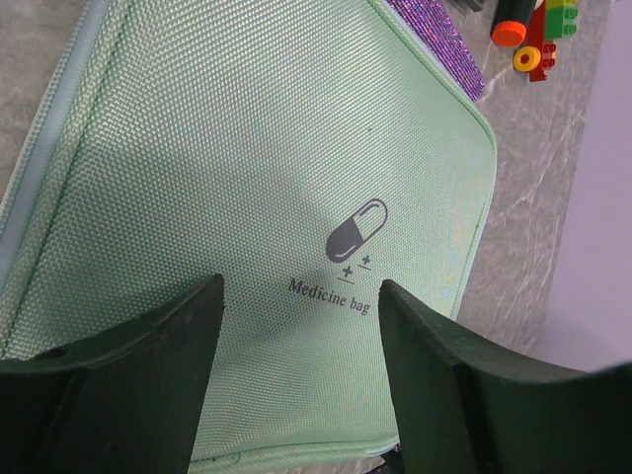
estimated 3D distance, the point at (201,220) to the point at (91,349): 2.8 inches
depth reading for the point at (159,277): 5.4 inches
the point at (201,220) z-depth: 5.6 inches
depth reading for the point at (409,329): 4.0 inches
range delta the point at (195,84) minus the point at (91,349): 2.1 inches
